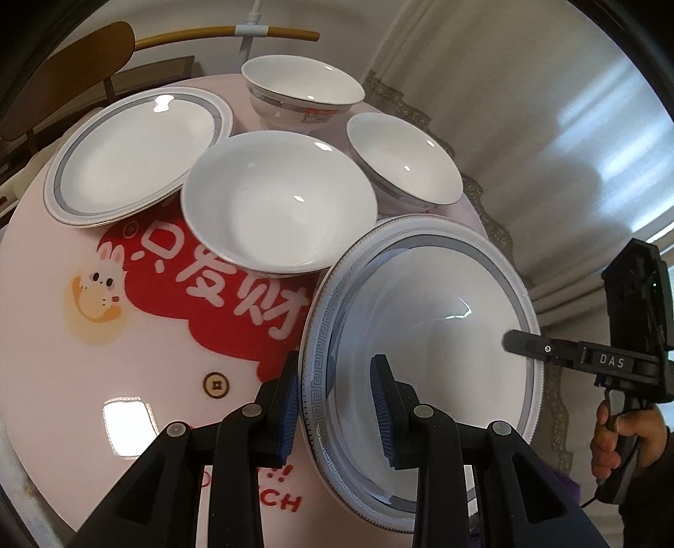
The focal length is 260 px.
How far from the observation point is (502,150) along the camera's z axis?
0.697 meters

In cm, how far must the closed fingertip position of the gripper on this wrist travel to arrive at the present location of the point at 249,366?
7.7

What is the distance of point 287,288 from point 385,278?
3.90 inches

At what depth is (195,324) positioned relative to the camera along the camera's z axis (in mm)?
170

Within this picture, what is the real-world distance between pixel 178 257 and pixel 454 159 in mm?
1058

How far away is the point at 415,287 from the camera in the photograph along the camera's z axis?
0.440 feet

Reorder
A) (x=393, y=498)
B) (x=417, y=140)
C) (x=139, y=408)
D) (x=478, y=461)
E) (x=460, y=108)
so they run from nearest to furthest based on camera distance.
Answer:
(x=478, y=461), (x=393, y=498), (x=139, y=408), (x=417, y=140), (x=460, y=108)

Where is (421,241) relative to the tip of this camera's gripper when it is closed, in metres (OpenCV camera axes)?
(0.044, -0.065, 0.001)

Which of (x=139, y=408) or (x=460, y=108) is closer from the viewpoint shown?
(x=139, y=408)

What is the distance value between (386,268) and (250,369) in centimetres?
11.7

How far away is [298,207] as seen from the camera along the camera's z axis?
0.203 m

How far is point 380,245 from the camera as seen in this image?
123mm

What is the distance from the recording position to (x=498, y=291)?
15.7cm

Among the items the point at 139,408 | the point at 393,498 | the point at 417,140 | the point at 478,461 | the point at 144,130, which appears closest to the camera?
the point at 478,461

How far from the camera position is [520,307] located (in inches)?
6.29

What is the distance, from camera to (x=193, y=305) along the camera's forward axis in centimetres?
17.4

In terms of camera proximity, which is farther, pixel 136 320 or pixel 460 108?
pixel 460 108

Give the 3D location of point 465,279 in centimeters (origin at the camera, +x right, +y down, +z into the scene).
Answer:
(7.8, -1.2, 14.8)

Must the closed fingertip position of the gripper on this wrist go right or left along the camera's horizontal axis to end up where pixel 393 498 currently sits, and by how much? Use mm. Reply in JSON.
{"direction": "right", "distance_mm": 27}

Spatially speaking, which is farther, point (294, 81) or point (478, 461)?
point (294, 81)

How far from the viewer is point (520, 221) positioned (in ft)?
2.392

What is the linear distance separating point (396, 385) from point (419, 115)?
1.253 metres

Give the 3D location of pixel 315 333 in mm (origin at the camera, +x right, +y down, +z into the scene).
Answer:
(-10, 14, 110)

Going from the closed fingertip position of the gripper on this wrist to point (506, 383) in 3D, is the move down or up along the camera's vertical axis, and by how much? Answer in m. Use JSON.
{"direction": "down", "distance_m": 0.024}

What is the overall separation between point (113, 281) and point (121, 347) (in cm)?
5.5

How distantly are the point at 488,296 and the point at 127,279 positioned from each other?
0.269 meters

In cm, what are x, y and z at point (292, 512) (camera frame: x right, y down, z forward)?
(-3.3, 15.6, 14.4)
